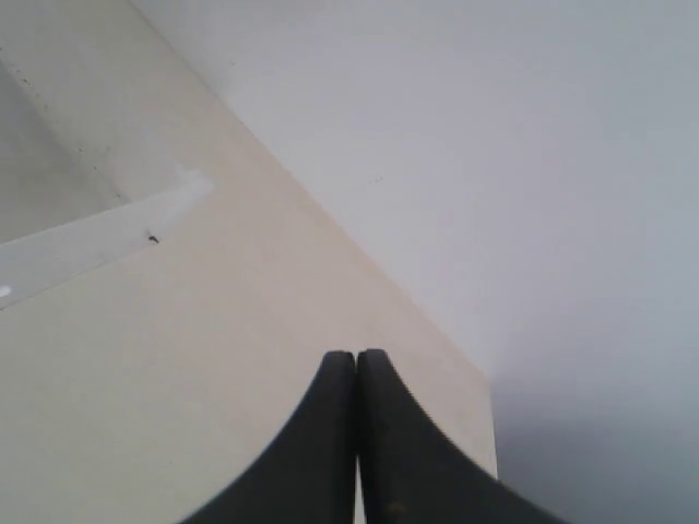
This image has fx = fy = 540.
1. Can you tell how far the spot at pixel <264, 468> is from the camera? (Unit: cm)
~7.4 cm.
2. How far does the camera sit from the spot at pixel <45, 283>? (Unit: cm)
~33.7 cm.
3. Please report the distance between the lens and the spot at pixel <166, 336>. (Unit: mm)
~392 mm.
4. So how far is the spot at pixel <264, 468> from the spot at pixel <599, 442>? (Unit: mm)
~827 mm.
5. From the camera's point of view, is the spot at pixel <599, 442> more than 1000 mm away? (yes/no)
No.
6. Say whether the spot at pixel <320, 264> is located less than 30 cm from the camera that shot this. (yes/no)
No.
